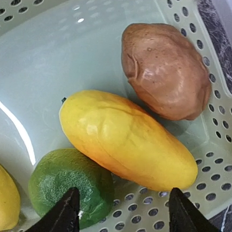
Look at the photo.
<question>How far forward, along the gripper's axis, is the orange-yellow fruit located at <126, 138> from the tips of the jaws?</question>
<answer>Around 3 cm.</answer>
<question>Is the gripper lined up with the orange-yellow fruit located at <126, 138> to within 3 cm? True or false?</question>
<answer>True.</answer>
